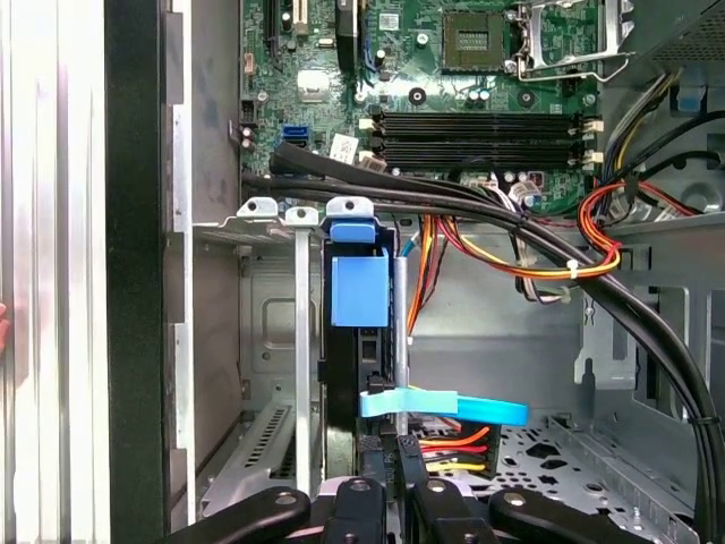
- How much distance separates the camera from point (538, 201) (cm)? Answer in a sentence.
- The depth of point (538, 201) is 30.7 cm.
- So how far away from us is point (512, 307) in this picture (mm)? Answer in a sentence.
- The range from the camera to point (512, 307) is 327 mm.
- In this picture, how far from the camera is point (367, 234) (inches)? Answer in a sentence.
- From the lens, point (367, 234) is about 6.4 in away.
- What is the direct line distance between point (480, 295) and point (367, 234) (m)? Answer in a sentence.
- Point (480, 295) and point (367, 234) are 0.186 m apart.
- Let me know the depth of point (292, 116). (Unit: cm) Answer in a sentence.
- In this image, the depth of point (292, 116) is roughly 30.4 cm.
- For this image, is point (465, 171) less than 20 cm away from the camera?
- No
